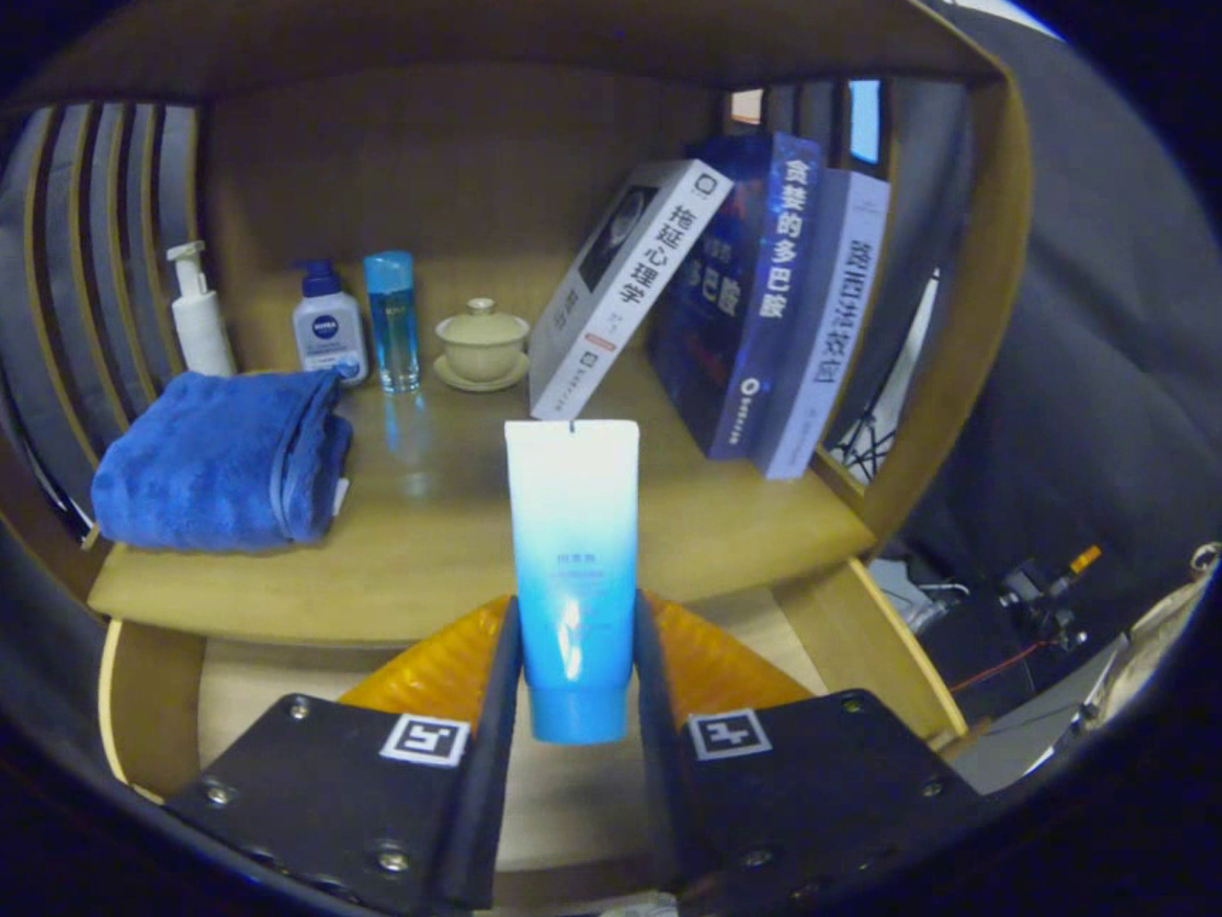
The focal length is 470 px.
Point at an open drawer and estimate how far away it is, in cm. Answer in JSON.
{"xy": [257, 698], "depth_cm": 22.4}
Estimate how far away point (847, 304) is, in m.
0.246
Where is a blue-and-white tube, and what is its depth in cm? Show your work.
Position in the image: (573, 563)
Edges: (516, 582), (637, 582)
Size in pixels = 637 − 516 = 121 px
Physical size ≈ 3.6 cm
Distance from the camera = focal length × physical size ÷ size in pixels = 470 × 3.6 ÷ 121 = 14.0 cm
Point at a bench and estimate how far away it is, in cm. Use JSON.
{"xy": [455, 522], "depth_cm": 27.1}
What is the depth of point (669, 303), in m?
0.417
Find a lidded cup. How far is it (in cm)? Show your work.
Position in the image: (482, 341)
Edges: (437, 342), (526, 347)
Size in pixels = √((526 − 437)² + (347 − 342)²) = 89 px
Physical size ≈ 7.7 cm
Distance from the camera = focal length × physical size ÷ size in pixels = 470 × 7.7 ÷ 89 = 40.7 cm
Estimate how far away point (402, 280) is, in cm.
34.8
